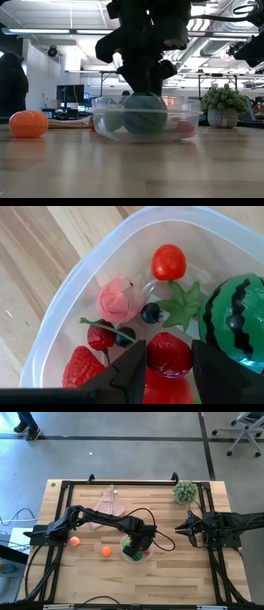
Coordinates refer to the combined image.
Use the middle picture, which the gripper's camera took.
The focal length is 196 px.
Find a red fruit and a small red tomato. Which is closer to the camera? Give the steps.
Red fruit: pixel (168, 353), depth ≈ 10.0 cm
Small red tomato: pixel (169, 261), depth ≈ 13.3 cm
Depths: 10.0 < 13.3
Closer: red fruit
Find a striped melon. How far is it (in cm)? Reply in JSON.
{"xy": [256, 323], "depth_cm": 9.5}
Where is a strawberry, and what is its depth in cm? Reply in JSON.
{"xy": [80, 368], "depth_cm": 12.3}
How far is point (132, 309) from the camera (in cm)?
12.7
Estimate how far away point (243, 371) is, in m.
0.069
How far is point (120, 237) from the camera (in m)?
0.155
